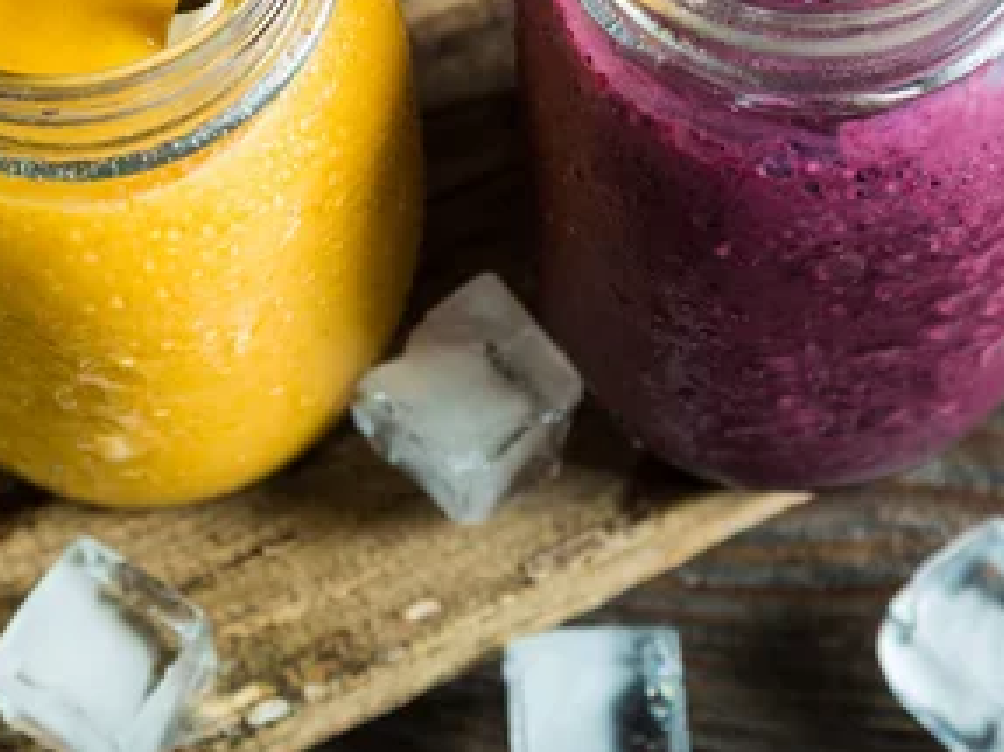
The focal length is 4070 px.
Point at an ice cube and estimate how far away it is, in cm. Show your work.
Position in the image: (470, 400)
Edges: (435, 501), (512, 295)
Apparent span = √((512 - 435)² + (501 - 295)²) = 220 px
Real span ≈ 3.5 cm
Depth = focal length × real span / apparent span = 4070 × 3.5 / 220 = 64.8 cm
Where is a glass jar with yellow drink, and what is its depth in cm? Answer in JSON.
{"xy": [75, 113], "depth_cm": 53.9}
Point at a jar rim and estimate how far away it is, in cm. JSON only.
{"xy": [92, 99], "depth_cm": 53.7}
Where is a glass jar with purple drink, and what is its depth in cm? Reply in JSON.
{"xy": [785, 106], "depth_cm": 55.2}
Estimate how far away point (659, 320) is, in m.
0.608
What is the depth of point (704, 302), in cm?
59.4
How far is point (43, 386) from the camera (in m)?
0.599
